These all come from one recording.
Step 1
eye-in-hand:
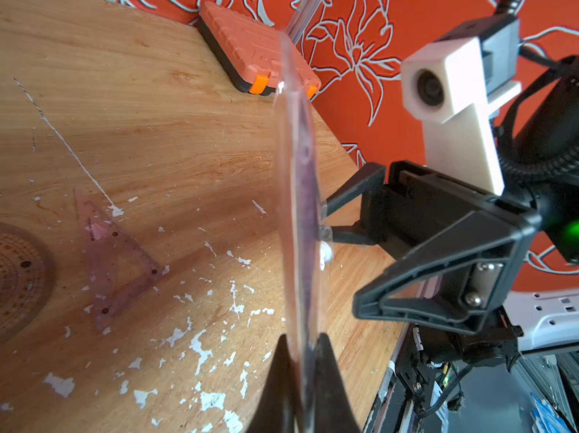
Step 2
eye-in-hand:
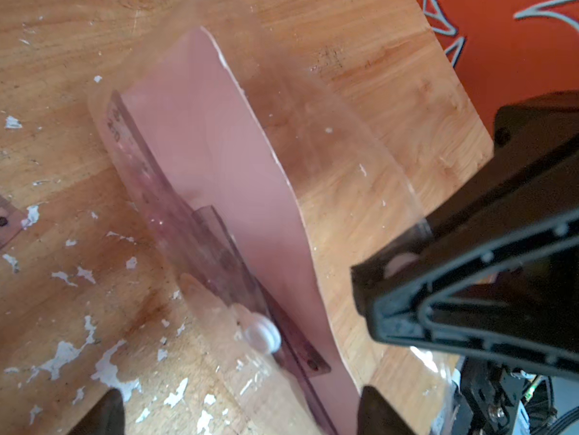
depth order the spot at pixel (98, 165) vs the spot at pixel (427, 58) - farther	the spot at pixel (427, 58)
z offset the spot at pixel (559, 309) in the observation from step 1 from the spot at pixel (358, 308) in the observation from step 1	18.7 cm
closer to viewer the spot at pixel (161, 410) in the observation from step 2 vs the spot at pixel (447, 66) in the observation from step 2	the spot at pixel (161, 410) in the observation from step 2
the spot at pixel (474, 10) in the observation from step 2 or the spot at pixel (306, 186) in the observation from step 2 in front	the spot at pixel (306, 186) in the observation from step 2
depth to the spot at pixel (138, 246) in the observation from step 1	25.5 cm
